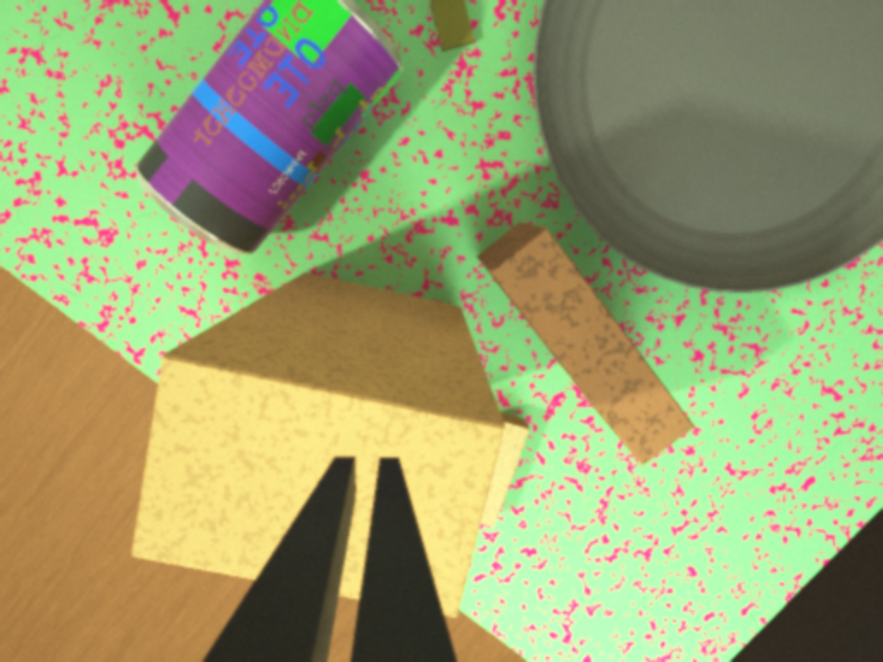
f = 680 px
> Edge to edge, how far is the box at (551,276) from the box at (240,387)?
0.023m
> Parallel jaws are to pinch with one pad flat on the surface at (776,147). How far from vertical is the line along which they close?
0°
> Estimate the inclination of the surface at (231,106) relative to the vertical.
76°
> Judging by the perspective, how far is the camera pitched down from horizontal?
79°
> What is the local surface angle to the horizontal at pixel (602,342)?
0°
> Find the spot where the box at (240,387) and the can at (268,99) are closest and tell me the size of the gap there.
0.023m
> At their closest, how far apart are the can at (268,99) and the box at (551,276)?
0.087m
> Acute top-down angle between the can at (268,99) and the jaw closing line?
50°
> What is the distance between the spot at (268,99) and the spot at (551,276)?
0.142m
